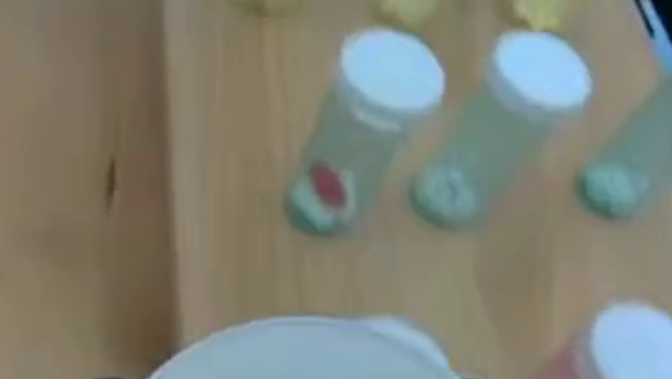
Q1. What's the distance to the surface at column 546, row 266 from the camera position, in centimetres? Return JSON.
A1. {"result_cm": 26.9}

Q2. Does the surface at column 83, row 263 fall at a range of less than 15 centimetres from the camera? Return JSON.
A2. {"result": false}

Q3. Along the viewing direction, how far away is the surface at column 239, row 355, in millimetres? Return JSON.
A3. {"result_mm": 95}

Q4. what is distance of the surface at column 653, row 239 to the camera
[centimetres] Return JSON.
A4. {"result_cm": 28.9}

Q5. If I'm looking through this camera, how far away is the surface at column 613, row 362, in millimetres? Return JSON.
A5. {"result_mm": 175}

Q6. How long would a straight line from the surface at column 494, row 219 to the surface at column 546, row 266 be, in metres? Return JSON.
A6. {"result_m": 0.022}

